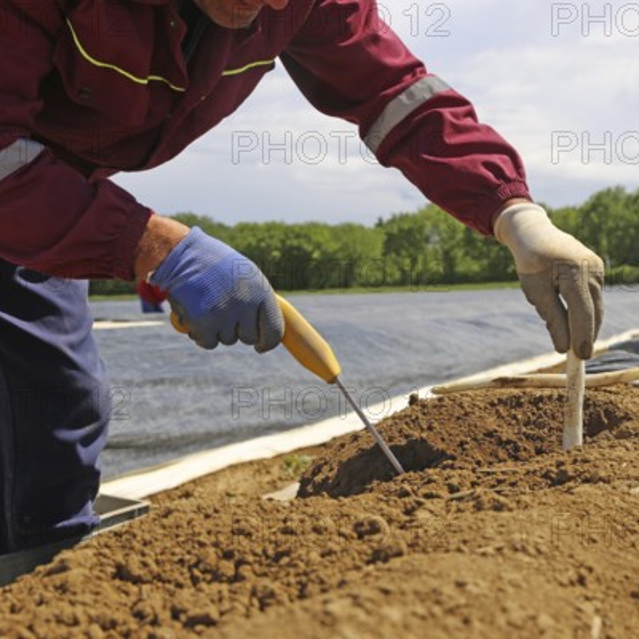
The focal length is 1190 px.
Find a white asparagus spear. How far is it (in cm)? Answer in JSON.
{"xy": [542, 381], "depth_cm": 146.8}
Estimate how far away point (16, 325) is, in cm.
134.1
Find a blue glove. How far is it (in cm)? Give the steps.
Pixel: (219, 294)
Edges: (170, 253), (277, 344)
Apparent size = sqrt((277 - 170)**2 + (344 - 253)**2) = 140 px
True size ~ 12.9 cm
Depth = focal length * true size / apparent size = 1190 * 12.9 / 140 = 109.7 cm
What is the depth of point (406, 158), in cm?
136.2
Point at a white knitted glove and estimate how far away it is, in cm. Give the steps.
Pixel: (555, 277)
Edges: (516, 205), (593, 349)
Apparent size = sqrt((593 - 516)**2 + (349 - 205)**2) = 163 px
True size ~ 17.0 cm
Depth = focal length * true size / apparent size = 1190 * 17.0 / 163 = 124.1 cm
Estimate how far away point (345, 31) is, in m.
1.357
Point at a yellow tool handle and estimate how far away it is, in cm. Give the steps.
Pixel: (297, 342)
Edges: (171, 313), (341, 366)
Apparent size = sqrt((341 - 171)**2 + (366 - 313)**2) = 178 px
True size ~ 18.0 cm
Depth = focal length * true size / apparent size = 1190 * 18.0 / 178 = 120.3 cm
